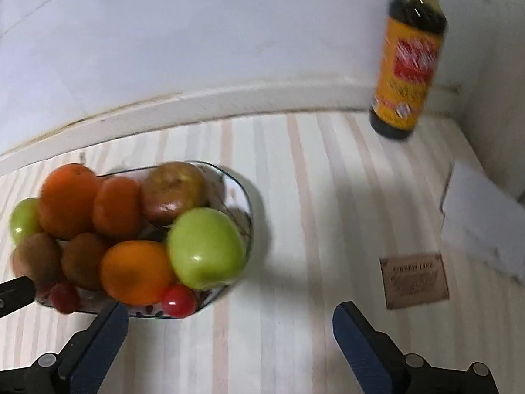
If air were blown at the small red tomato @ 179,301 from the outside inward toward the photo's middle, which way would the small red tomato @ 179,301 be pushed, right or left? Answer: right
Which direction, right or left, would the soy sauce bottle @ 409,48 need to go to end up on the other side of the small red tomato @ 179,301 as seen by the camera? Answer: left
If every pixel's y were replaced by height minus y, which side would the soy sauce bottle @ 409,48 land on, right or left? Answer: right
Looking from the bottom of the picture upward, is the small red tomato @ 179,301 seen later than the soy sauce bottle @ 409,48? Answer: no
